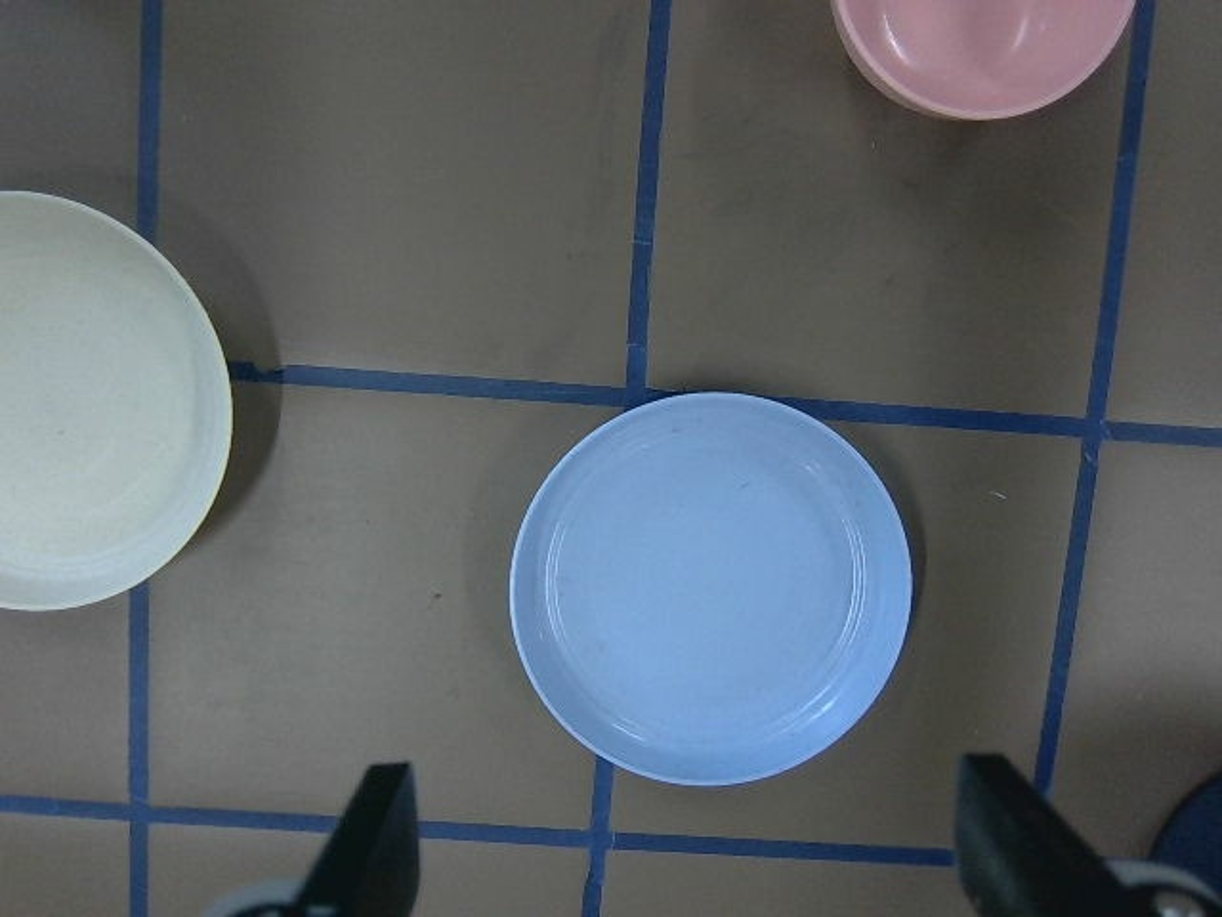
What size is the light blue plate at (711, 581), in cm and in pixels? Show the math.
Real size ≈ 20.2 cm
Edge pixels: (510, 589), (909, 589)
Size in pixels = 909 − 510 = 399 px
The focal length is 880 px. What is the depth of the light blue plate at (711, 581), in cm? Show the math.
Depth = focal length × real size / size in pixels = 880 × 20.2 / 399 = 44.6 cm
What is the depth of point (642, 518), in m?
0.457
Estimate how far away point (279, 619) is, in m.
0.462
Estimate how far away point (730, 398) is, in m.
0.432
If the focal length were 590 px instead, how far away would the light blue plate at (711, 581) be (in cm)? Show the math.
Depth = focal length × real size / size in pixels = 590 × 20.2 / 399 = 29.9 cm
